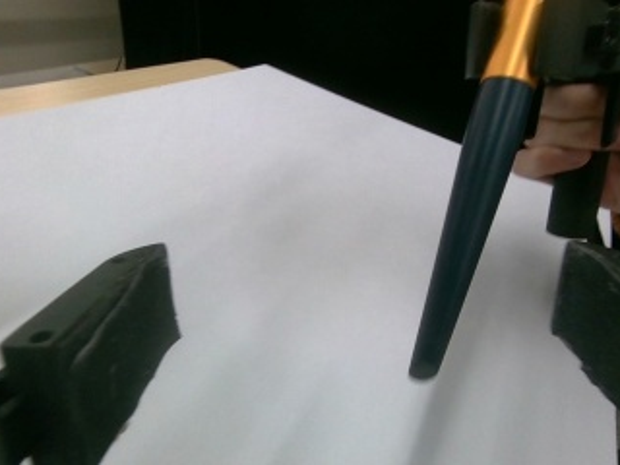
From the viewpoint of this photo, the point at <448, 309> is 12.7 centimeters away.
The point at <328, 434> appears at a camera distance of 19.7 centimeters.
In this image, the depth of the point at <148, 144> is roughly 37.6 centimeters.
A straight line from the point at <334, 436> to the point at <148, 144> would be 29.4 centimeters long.
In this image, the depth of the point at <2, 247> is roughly 24.8 centimeters.
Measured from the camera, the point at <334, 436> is 19.6 centimeters away.
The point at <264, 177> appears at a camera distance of 37.2 centimeters.
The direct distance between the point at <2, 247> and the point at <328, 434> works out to 21.2 centimeters.
